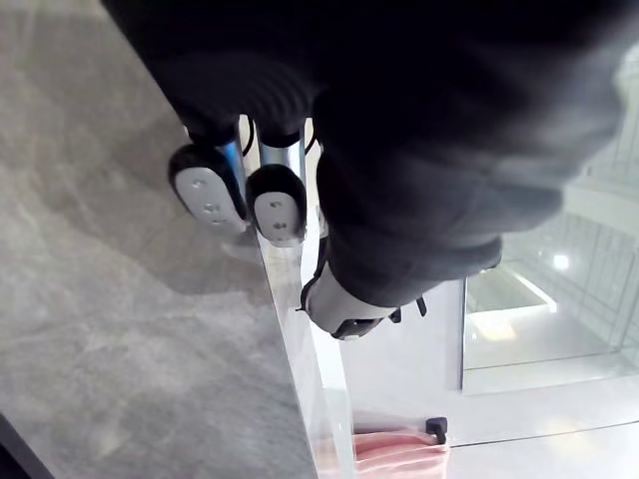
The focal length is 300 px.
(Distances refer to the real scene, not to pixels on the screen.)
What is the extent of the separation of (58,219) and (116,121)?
0.173 feet

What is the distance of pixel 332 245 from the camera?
91mm

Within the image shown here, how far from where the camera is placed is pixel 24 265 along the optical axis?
0.14 meters

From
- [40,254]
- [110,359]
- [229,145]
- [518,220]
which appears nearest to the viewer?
[518,220]

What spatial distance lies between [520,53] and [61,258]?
17.4 centimetres

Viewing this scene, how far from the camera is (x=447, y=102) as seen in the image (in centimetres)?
5.1

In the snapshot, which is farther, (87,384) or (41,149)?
(87,384)

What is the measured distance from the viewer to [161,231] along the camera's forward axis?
0.421ft

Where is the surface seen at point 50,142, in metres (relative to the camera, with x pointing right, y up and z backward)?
(-0.099, 0.039, -0.111)

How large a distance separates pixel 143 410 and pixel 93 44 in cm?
19.0

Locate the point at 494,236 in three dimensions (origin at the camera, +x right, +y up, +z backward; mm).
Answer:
(42, 4, -76)

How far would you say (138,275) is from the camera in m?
0.14

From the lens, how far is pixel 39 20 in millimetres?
92

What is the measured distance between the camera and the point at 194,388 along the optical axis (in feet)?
0.58

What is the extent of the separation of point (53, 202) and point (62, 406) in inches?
5.62

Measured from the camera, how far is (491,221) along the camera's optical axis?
7.0cm

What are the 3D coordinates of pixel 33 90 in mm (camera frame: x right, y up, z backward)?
(-99, 55, -103)

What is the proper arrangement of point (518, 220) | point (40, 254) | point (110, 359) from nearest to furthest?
point (518, 220), point (40, 254), point (110, 359)

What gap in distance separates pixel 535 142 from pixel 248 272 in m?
0.11

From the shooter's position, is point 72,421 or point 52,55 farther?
point 72,421

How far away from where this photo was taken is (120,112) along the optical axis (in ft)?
0.34

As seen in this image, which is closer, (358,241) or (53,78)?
(358,241)

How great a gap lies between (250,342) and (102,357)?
3.31 inches
